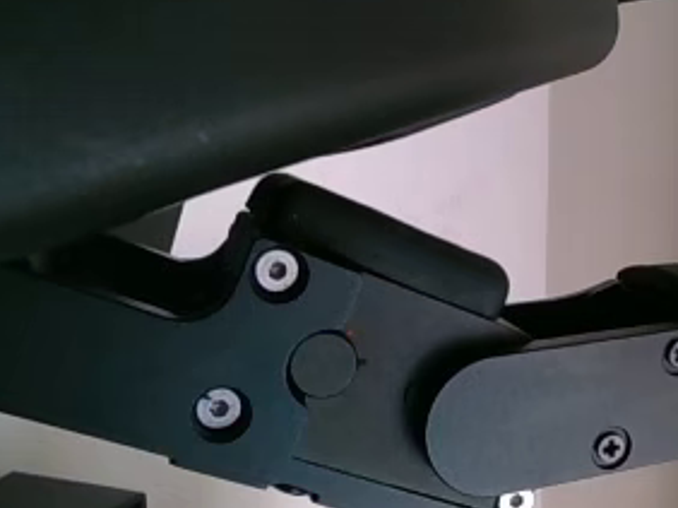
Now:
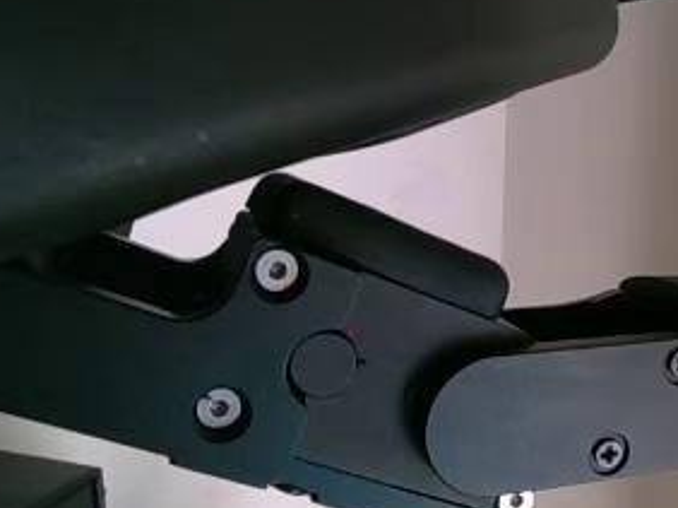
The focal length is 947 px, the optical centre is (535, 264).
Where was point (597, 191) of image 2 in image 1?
[639, 202]
